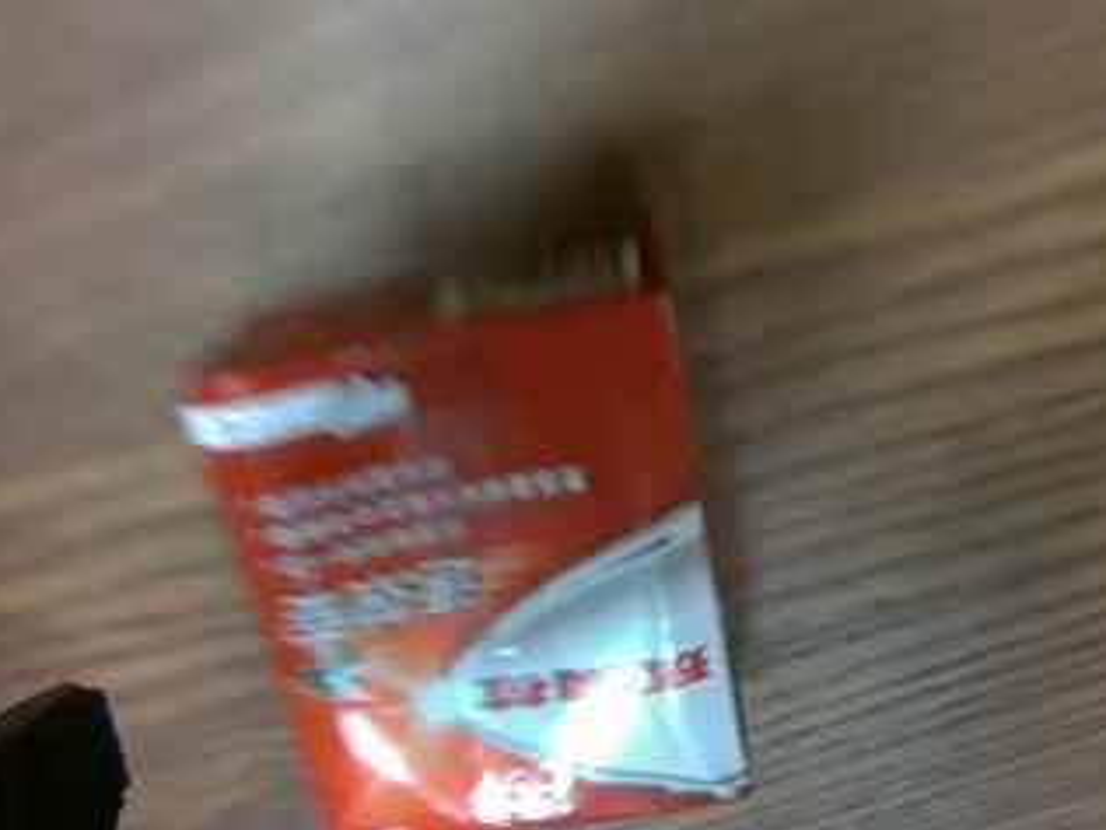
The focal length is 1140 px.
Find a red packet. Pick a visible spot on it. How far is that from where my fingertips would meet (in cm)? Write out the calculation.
Where the fingertips would meet: at (638, 759), depth ~ 9.5 cm
Red packet: at (435, 432), depth ~ 16.4 cm
Ahead = object depth - fingertip depth = 16.4 - 9.5 = 6.9 cm
Right of the fingertips ~ -2.9 cm
Down from the fingertips ~ -2.2 cm
Total distance = sqrt(ahead**2 + right**2 + down**2) = sqrt(6.9**2 + (-2.9)**2 + (-2.2)**2) = 7.8 cm
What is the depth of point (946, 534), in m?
0.203
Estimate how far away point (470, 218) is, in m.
0.185
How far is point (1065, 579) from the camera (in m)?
0.207
